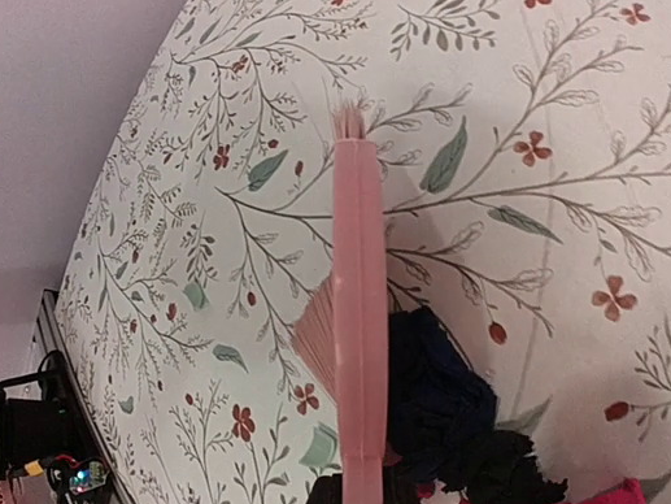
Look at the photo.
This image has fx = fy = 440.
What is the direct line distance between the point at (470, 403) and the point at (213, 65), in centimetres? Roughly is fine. about 31 centimetres
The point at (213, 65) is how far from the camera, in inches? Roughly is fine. about 13 inches
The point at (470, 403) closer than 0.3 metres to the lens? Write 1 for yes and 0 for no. 1
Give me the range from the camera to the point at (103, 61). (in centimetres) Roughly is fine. about 44 centimetres
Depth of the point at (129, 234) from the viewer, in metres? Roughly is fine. about 0.34 metres
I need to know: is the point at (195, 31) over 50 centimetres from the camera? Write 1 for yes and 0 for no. 0
